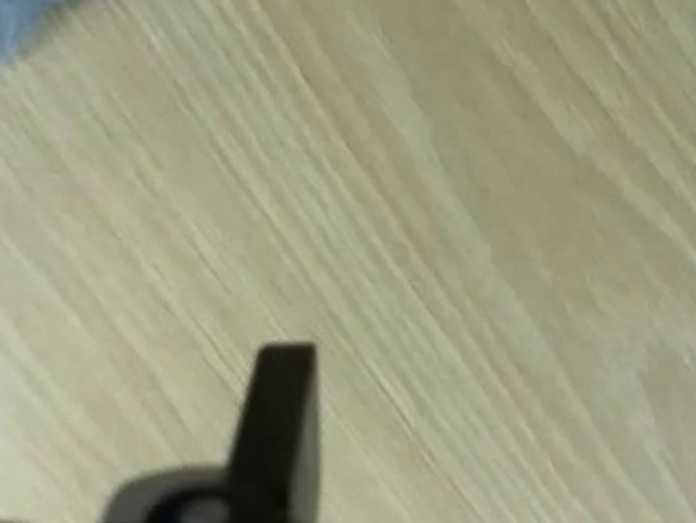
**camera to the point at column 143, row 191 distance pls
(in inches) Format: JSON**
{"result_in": 16.0}

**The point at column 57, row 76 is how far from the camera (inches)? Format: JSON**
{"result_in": 15.6}

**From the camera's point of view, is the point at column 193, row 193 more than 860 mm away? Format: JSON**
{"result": false}

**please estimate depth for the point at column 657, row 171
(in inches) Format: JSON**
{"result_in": 13.9}

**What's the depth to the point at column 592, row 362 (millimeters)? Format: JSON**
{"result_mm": 387}

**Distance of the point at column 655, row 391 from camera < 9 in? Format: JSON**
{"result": false}

